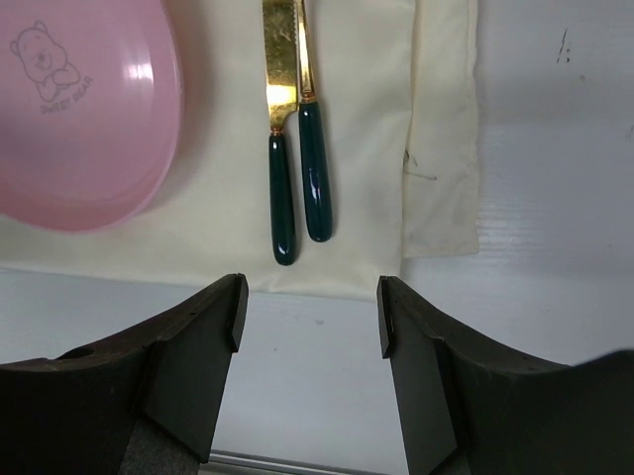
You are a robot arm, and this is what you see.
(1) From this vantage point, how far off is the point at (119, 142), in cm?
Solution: 23.6
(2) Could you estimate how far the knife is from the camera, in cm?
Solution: 22.0
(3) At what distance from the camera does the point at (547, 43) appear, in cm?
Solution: 17.9
